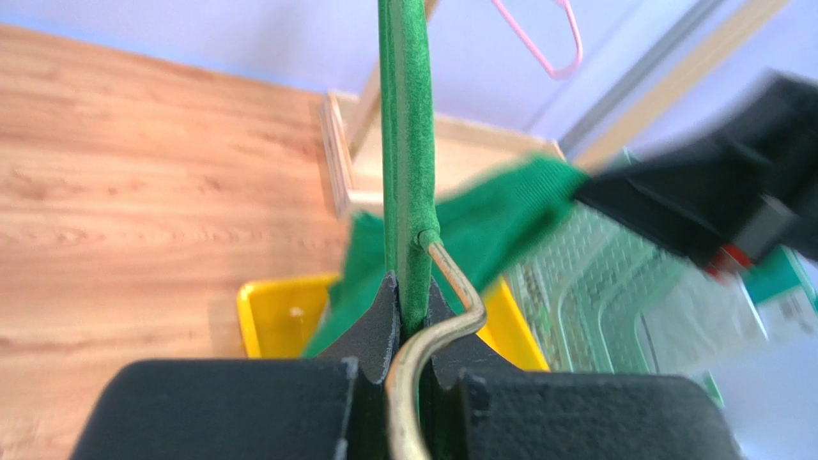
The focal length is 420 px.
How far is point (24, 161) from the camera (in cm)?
46.4
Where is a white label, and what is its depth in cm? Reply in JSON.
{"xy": [788, 314], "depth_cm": 47.0}
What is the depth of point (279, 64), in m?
0.712
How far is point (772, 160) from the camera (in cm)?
19.9
